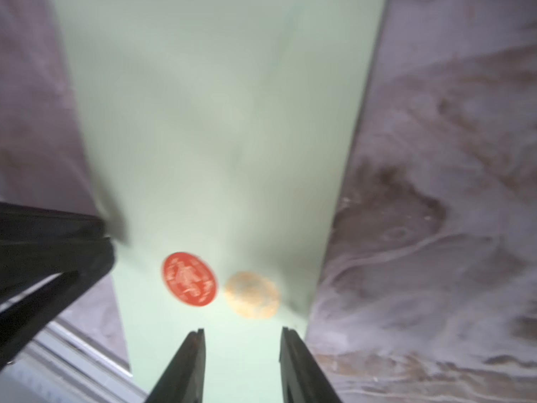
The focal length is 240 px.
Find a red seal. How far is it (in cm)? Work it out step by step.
Position in the image: (187, 273)
Opposite edges: (167, 257), (211, 301)
Apparent span = √((211 − 167)² + (301 − 257)²) = 62 px
True span ≈ 3.1 cm
Depth = focal length × true span ÷ apparent span = 240 × 3.1 ÷ 62 = 12.0 cm
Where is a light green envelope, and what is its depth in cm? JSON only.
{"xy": [218, 85], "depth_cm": 8.3}
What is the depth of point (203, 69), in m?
0.082
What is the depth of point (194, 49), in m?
0.080
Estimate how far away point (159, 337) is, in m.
0.149
